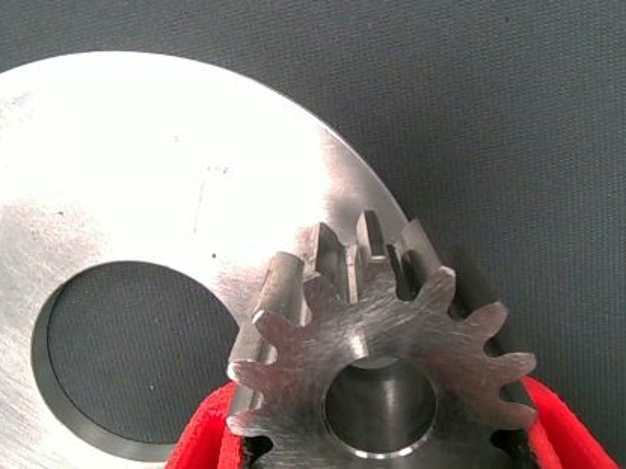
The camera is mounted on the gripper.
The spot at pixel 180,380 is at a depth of 14 cm.
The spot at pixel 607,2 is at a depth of 12 cm.
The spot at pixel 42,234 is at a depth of 13 cm.
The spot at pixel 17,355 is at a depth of 13 cm.
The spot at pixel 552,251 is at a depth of 13 cm.
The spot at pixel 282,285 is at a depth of 8 cm.
